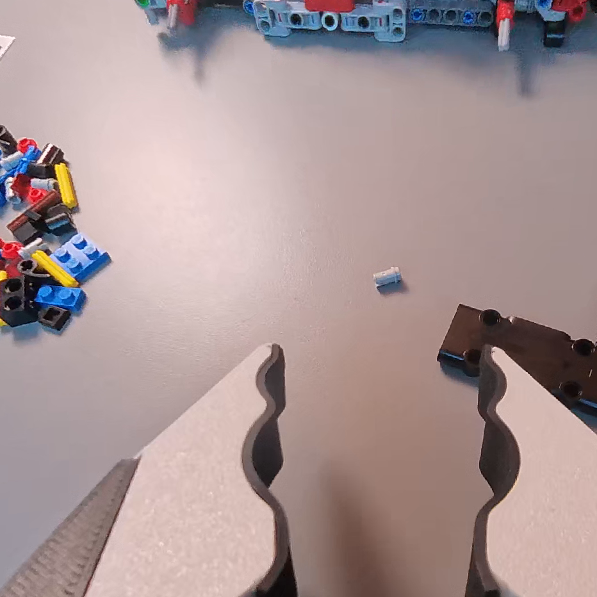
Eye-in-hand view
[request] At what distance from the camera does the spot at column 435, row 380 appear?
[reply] The spot at column 435, row 380 lies at roughly 169 mm from the camera.
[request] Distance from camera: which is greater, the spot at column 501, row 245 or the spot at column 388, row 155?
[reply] Comparing how far the spot at column 501, row 245 and the spot at column 388, row 155 are from the camera, the farther is the spot at column 388, row 155.
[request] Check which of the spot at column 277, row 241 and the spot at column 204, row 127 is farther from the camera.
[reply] Out of the spot at column 277, row 241 and the spot at column 204, row 127, the one further from the camera is the spot at column 204, row 127.
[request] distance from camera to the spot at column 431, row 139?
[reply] From where the picture was taken, the spot at column 431, row 139 is about 232 mm away.
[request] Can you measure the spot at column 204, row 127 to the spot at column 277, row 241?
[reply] The direct distance between the spot at column 204, row 127 and the spot at column 277, row 241 works out to 75 mm.
